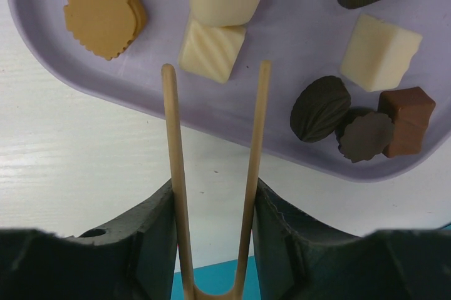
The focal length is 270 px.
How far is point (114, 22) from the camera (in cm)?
10.6
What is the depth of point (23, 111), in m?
0.15
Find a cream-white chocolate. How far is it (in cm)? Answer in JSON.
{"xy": [384, 45], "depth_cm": 10.9}
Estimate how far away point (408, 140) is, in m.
0.14
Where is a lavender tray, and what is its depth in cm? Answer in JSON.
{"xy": [299, 29], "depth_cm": 12.7}
